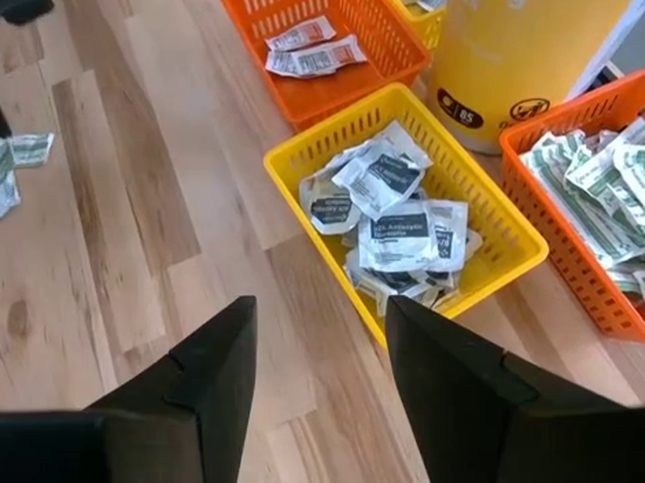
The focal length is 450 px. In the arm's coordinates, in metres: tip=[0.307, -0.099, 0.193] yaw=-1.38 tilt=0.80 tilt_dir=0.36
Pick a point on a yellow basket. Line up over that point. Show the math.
Yellow basket: at (406, 207)
Spot straight below the gripper: (353, 390)
Offset right in the image ~ 0.043 m
Offset up in the image ~ 0.113 m
Image right, in the arm's axes = (cos(yaw), sin(yaw)) = (cos(-1.38), sin(-1.38)) = (0.190, -0.982)
Image up, in the arm's axes = (-sin(yaw), cos(yaw)) = (0.982, 0.190)
Move = offset right * image right + offset up * image up = 0.043 * (0.190, -0.982) + 0.113 * (0.982, 0.190) = (0.119, -0.021) m
Target = tip + move = (0.307, -0.099) + (0.119, -0.021) = (0.426, -0.120) m
Distance to move = sqrt(0.119**2 + (-0.021)**2) = 0.121 m
Lined up to begin with (within 0.02 m)? 0.121 >= 0.02, so no
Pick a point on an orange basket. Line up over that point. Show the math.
Orange basket: at (615, 195)
Spot straight below the gripper: (353, 390)
Offset right in the image ~ 0.160 m
Offset up in the image ~ 0.100 m
Image right, in the arm's axes = (cos(yaw), sin(yaw)) = (cos(-1.38), sin(-1.38)) = (0.190, -0.982)
Image up, in the arm's axes = (-sin(yaw), cos(yaw)) = (0.982, 0.190)
Move = offset right * image right + offset up * image up = 0.160 * (0.190, -0.982) + 0.100 * (0.982, 0.190) = (0.129, -0.138) m
Target = tip + move = (0.307, -0.099) + (0.129, -0.138) = (0.436, -0.237) m
Distance to move = sqrt(0.129**2 + (-0.138)**2) = 0.189 m
Lined up to begin with (within 0.02 m)? 0.189 >= 0.02, so no
